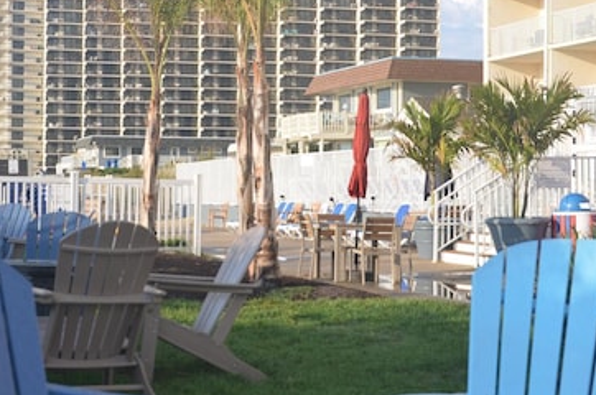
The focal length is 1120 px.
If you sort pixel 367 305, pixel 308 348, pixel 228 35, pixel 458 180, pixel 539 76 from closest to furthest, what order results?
pixel 308 348, pixel 367 305, pixel 228 35, pixel 458 180, pixel 539 76

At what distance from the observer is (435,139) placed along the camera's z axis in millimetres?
23367

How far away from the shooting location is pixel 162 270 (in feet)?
47.5

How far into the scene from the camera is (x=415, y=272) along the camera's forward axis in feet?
56.2

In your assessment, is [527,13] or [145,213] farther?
[527,13]

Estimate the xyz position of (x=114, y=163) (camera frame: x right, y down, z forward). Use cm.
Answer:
(-1269, -233, 7714)

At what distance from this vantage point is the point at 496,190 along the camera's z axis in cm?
1941

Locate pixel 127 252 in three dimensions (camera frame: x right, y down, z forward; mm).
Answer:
(-975, 316, 6403)

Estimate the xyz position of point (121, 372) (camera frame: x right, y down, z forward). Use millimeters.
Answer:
(-1105, 1094, 7002)

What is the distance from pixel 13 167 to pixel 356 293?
709 inches

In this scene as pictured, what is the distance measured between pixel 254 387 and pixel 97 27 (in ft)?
50.8

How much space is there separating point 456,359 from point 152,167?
1013 cm

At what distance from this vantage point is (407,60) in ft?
166

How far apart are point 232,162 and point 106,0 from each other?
2327cm

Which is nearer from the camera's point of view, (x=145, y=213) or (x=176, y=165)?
(x=145, y=213)

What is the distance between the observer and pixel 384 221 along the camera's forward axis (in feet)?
48.1

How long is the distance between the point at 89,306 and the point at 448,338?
3.77m

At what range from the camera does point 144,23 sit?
58.8ft

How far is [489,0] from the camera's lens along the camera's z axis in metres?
38.1

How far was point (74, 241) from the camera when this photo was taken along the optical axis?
638 centimetres

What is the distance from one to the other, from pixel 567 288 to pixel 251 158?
11.2 m

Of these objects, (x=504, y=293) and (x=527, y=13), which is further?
(x=527, y=13)

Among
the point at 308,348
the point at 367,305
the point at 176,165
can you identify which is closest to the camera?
the point at 308,348
